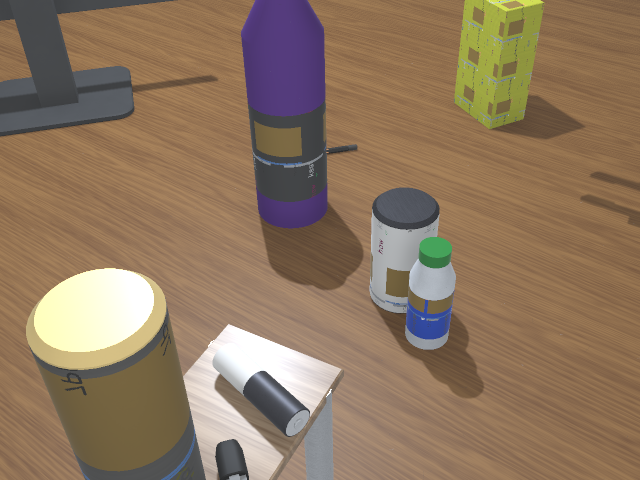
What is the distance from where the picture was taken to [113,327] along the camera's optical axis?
26.5cm

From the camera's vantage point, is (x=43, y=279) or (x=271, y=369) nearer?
(x=271, y=369)

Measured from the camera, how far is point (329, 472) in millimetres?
456

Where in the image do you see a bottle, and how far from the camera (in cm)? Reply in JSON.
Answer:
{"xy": [430, 295], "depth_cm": 66.6}

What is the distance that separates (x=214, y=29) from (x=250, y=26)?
63.8 centimetres

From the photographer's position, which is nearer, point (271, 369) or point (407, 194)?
point (271, 369)

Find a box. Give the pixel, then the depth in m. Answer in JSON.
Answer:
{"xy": [497, 58], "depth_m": 0.968}

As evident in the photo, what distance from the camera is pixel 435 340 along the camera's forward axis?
27.80 inches

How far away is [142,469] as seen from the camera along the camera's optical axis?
0.300 m

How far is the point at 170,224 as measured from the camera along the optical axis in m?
0.880

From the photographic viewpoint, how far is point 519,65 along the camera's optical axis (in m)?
0.988

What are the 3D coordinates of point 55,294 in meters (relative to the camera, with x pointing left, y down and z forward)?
(0.104, 0.021, 0.280)

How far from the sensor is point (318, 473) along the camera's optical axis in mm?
452

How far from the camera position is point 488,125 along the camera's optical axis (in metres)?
1.033

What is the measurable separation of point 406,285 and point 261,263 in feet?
0.605

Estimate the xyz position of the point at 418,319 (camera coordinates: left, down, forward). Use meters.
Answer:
(-0.096, 0.077, 0.692)

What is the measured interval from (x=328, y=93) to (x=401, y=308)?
0.497 metres

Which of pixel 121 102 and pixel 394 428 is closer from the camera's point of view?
pixel 394 428

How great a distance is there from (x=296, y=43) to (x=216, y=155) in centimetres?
31.2
